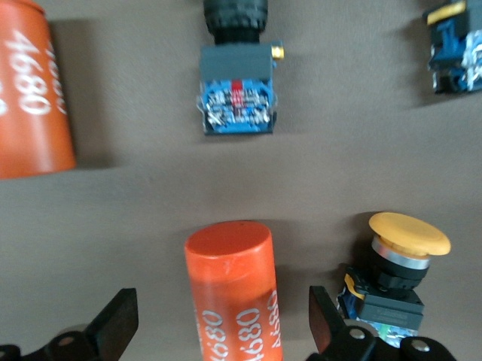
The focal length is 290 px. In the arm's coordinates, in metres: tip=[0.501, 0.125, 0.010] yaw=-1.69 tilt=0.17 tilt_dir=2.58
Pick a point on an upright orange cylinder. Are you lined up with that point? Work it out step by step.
Upright orange cylinder: at (232, 286)
Where the gripper would land: (225, 293)
Offset right in the image ≈ 0.008 m
Offset up in the image ≈ 0.019 m
Image right, in the arm's axes = (cos(yaw), sin(yaw)) = (cos(-1.69), sin(-1.69)) = (-0.119, -0.993)
Image up, in the arm's axes = (-sin(yaw), cos(yaw)) = (0.993, -0.119)
Move = offset right · image right + offset up · image up = 0.008 · (-0.119, -0.993) + 0.019 · (0.993, -0.119) = (0.018, -0.010) m
Goal = tip + move = (0.501, 0.125) + (0.018, -0.010) = (0.519, 0.115) m
Length of the move = √(0.018² + (-0.010)²) = 0.021 m
Lined up (within 0.02 m)? 0.021 ≥ 0.02, so no
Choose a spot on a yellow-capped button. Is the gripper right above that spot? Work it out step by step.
Yellow-capped button: at (399, 272)
Where the gripper would land: (225, 293)
Offset right in the image ≈ 0.090 m
Offset up in the image ≈ 0.019 m
Image right, in the arm's axes = (cos(yaw), sin(yaw)) = (cos(-1.69), sin(-1.69)) = (-0.119, -0.993)
Image up, in the arm's axes = (-sin(yaw), cos(yaw)) = (0.993, -0.119)
Move = offset right · image right + offset up · image up = 0.090 · (-0.119, -0.993) + 0.019 · (0.993, -0.119) = (0.008, -0.092) m
Goal = tip + move = (0.501, 0.125) + (0.008, -0.092) = (0.509, 0.033) m
Length of the move = √(0.008² + (-0.092)²) = 0.092 m
Lined up (within 0.02 m)? 0.092 ≥ 0.02, so no
